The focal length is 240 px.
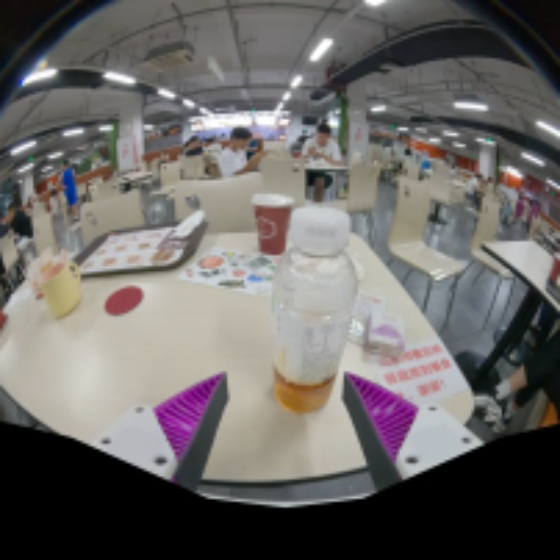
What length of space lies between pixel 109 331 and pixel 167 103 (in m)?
8.42

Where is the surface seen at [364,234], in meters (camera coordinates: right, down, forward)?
(1.074, -0.590, 2.929)

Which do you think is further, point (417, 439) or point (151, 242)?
point (151, 242)

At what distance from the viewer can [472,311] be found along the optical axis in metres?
1.57

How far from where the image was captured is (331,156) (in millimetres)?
2627

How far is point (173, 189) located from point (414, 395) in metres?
3.68

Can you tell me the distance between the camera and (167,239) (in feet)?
2.08

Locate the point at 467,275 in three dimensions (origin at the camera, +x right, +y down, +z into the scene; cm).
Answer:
(206.5, -6.5, 208.4)

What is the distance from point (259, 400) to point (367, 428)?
18.9 cm

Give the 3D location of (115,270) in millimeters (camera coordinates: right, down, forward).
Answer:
(-397, -27, 483)

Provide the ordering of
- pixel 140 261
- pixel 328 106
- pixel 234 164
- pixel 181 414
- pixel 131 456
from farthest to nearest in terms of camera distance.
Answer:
pixel 328 106 > pixel 234 164 > pixel 140 261 > pixel 181 414 > pixel 131 456

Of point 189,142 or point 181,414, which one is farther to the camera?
point 189,142

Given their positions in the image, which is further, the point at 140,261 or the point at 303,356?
the point at 140,261

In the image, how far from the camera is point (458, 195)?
10.065 ft

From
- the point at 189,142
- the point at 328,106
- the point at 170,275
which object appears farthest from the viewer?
the point at 328,106

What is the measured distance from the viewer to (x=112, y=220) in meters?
0.84

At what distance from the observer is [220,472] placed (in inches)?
6.88

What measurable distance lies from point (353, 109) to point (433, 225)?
4574 millimetres

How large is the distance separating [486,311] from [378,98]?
7241 mm

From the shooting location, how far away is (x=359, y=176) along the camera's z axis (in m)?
1.77

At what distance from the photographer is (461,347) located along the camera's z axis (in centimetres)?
126.4

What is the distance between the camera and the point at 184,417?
94 mm

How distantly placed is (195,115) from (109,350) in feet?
28.54
